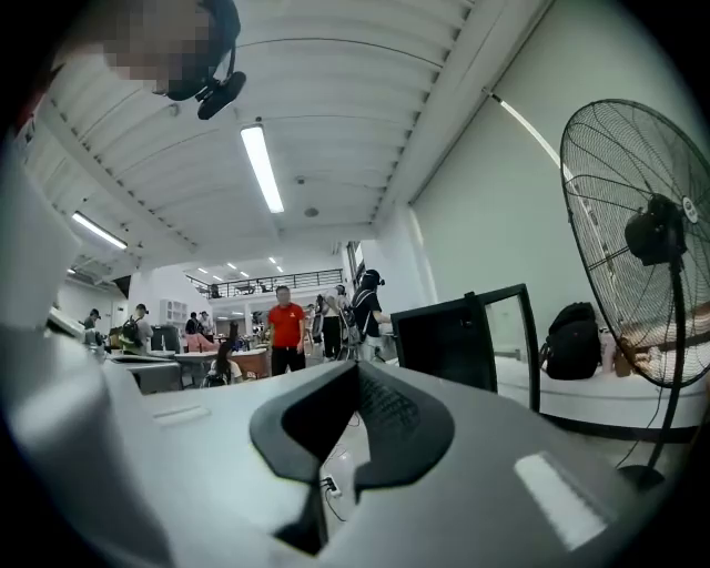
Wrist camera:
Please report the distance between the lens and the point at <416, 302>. 2212 millimetres.
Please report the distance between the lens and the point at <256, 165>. 1250 millimetres.
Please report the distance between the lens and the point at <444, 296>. 1918 millimetres.
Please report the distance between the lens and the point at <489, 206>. 1154 millimetres.
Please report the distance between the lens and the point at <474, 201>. 1300 millimetres.
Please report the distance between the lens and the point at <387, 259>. 2985 millimetres.
